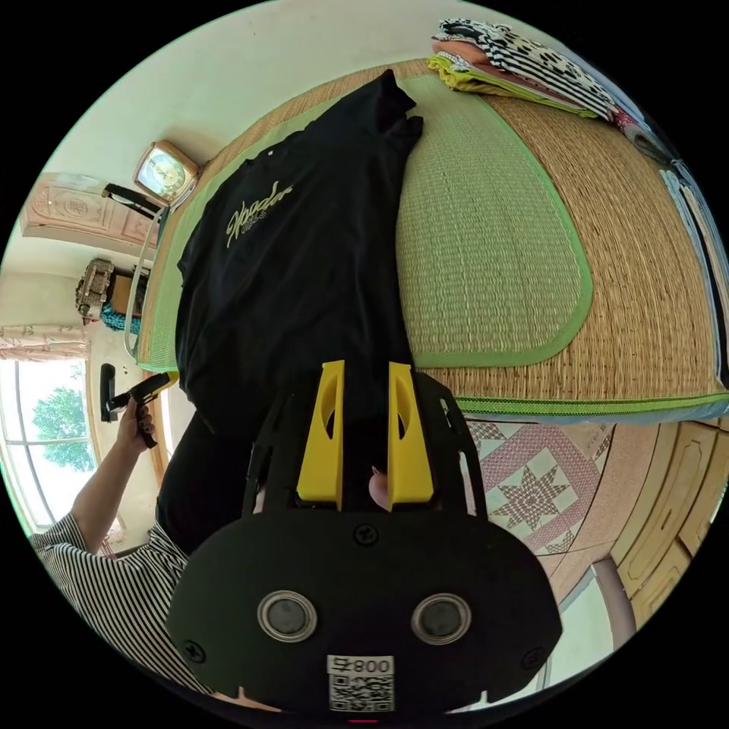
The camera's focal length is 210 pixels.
[INFO] viewer distance to pixel (250,225) (centimeters): 29.9
[INFO] viewer distance to pixel (400,223) (centimeters): 19.9
[INFO] viewer distance to pixel (517,459) (centimeters): 57.9
[INFO] viewer distance to pixel (538,497) (centimeters): 53.2
[INFO] viewer distance to pixel (531,358) (centimeters): 14.9
[INFO] viewer distance to pixel (326,213) (centimeters): 23.6
[INFO] real distance pixel (316,199) to pixel (400,223) (centimeters): 14.8
[INFO] distance from camera to pixel (316,199) (centimeters): 24.5
